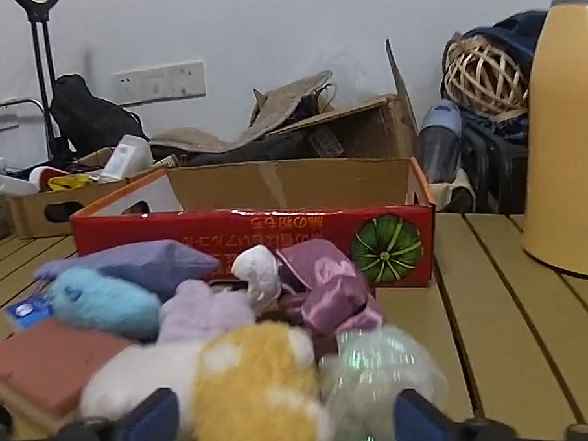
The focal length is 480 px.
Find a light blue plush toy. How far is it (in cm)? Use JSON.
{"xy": [86, 297], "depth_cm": 29.3}
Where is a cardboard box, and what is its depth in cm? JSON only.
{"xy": [349, 189], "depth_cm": 58.8}
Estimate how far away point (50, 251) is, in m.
0.577
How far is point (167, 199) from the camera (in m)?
0.608
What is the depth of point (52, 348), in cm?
27.5
